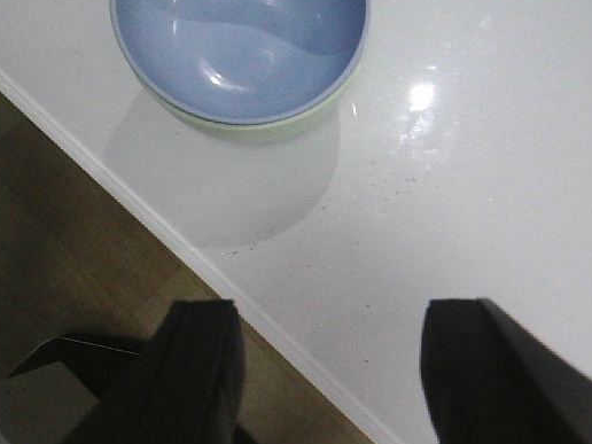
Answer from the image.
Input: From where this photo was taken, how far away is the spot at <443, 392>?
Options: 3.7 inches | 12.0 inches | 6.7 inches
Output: 3.7 inches
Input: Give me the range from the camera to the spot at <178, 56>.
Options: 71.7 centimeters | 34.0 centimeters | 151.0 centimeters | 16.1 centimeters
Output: 34.0 centimeters
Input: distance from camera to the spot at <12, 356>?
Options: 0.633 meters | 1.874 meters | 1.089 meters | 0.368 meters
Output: 1.089 meters
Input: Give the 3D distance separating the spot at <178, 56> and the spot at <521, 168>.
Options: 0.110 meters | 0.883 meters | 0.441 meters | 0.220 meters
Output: 0.220 meters
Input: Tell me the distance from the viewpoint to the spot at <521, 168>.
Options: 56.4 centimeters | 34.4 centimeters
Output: 34.4 centimeters
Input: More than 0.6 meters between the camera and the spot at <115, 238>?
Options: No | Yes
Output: Yes
